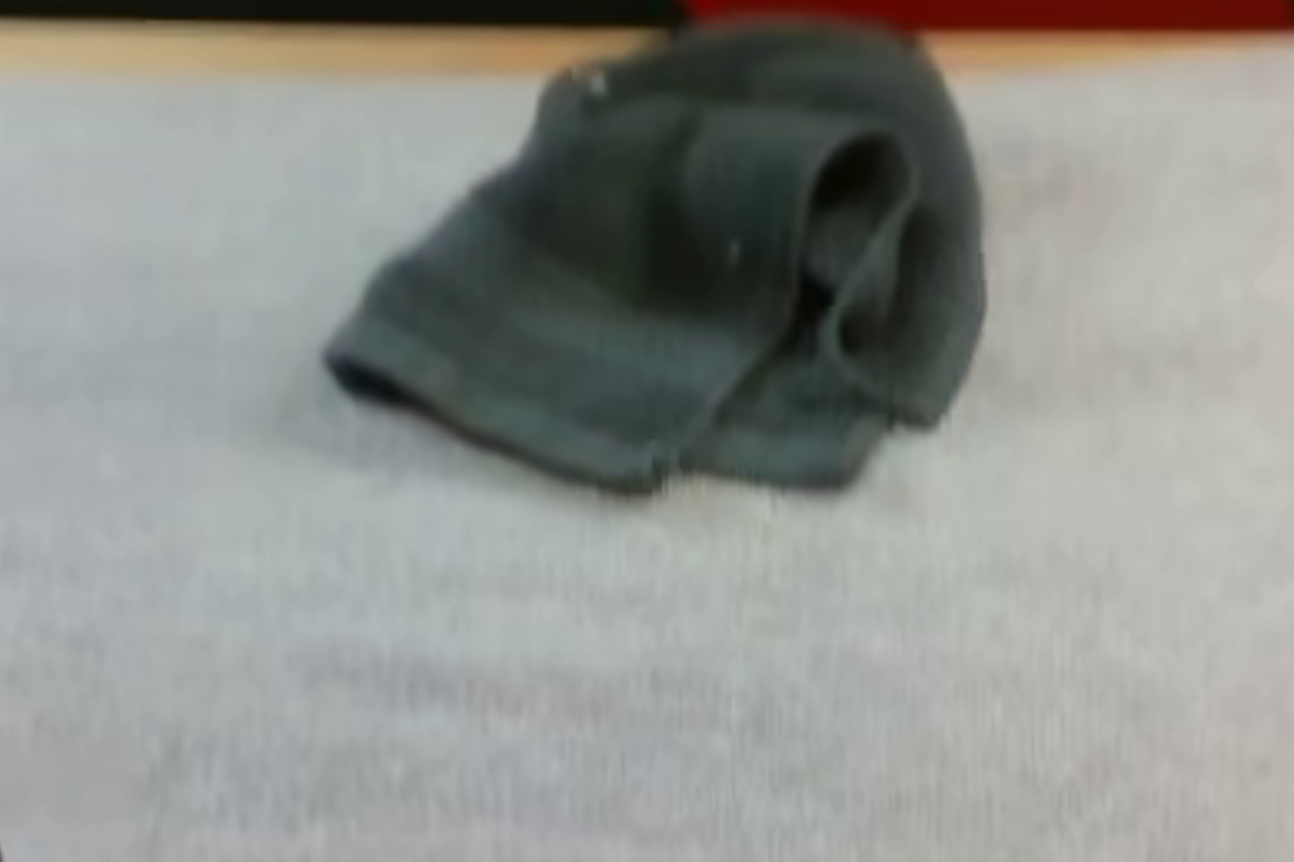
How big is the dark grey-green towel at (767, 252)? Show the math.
Actual span ≈ 17.3 cm
Edges: (395, 259), (981, 249)
Span in the image = sqrt((981 - 395)^2 + (259 - 249)^2) = 586 px
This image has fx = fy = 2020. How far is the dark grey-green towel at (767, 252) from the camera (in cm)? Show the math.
Distance from the camera = focal length * actual span / span in the image = 2020 * 17.3 / 586 = 59.6 cm
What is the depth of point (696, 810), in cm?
46.4
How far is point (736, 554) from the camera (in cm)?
53.0
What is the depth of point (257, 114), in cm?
72.9
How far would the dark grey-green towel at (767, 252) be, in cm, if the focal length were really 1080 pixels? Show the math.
Distance from the camera = focal length * actual span / span in the image = 1080 * 17.3 / 586 = 31.9 cm
